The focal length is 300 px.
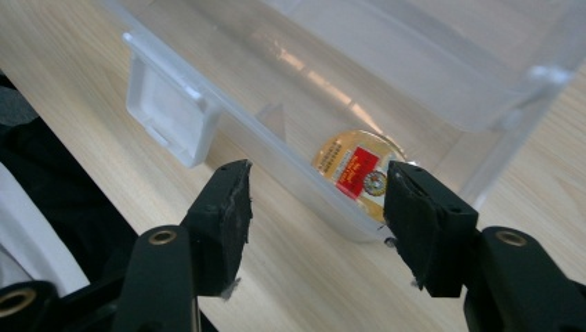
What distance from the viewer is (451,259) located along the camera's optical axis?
0.07 meters

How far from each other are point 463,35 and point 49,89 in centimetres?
38.3

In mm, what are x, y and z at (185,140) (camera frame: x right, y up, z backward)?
(-66, 16, -185)

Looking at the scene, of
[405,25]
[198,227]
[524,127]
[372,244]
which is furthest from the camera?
[405,25]

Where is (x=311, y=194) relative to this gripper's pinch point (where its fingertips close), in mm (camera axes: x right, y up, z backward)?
(6, -16, -121)

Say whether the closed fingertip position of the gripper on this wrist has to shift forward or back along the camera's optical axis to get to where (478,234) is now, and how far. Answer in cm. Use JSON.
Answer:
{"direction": "back", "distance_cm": 4.1}

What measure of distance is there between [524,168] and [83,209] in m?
0.39

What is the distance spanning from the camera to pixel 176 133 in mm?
189

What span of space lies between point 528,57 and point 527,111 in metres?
0.06

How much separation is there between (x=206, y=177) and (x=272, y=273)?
0.295ft

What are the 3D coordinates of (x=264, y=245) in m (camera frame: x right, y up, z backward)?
(-0.021, -0.059, -0.222)

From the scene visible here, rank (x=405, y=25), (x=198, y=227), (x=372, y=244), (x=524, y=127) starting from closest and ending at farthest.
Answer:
(x=198, y=227)
(x=372, y=244)
(x=524, y=127)
(x=405, y=25)

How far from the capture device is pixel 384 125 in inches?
9.88

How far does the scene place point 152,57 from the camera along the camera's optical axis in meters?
0.17

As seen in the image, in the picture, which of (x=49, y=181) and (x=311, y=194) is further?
(x=49, y=181)

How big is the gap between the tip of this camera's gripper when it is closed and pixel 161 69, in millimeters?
118

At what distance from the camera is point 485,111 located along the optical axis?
0.25 meters

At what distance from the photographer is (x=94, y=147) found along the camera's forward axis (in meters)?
0.25

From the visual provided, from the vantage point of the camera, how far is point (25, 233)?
0.27 metres

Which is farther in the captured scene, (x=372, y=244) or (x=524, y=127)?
(x=524, y=127)

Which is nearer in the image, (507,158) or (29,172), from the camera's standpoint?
(507,158)

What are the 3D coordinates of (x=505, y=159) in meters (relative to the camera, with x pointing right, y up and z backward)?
(0.171, 0.005, -0.240)

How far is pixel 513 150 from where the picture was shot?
9.55 inches

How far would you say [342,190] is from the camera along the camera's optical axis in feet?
0.67

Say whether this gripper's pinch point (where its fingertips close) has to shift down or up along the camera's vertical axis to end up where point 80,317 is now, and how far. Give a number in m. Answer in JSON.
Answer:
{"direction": "down", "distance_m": 0.025}

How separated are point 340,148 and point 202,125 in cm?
9.7
